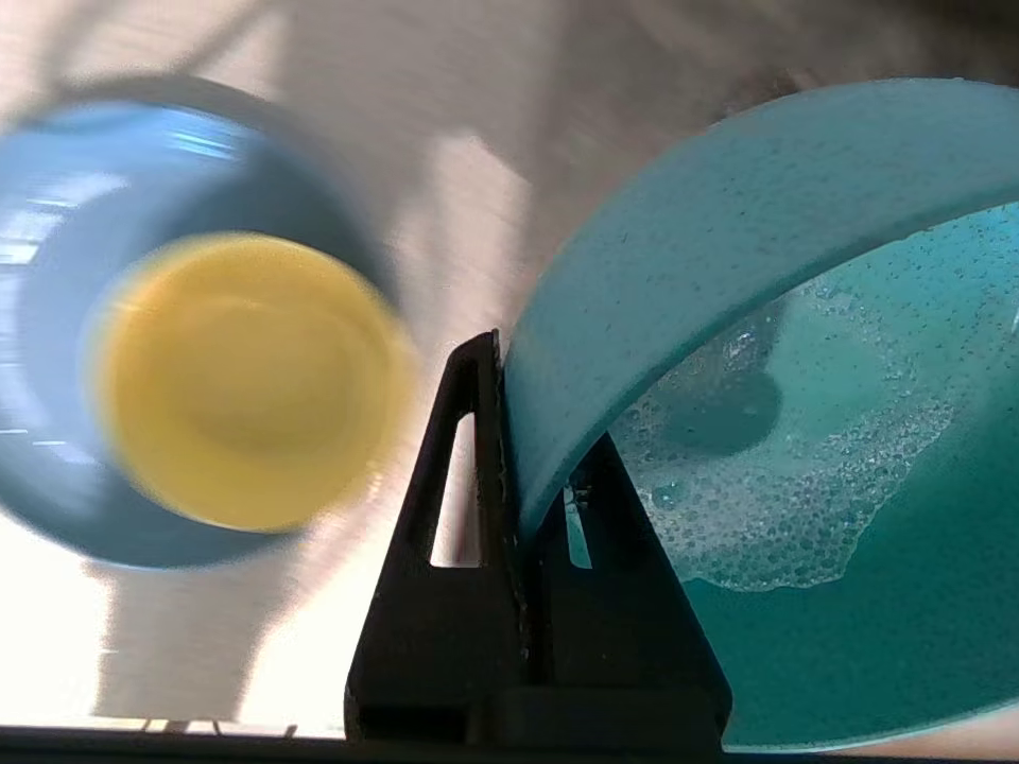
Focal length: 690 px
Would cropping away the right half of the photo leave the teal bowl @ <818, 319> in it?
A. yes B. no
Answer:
B. no
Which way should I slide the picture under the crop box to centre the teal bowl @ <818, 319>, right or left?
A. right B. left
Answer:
B. left
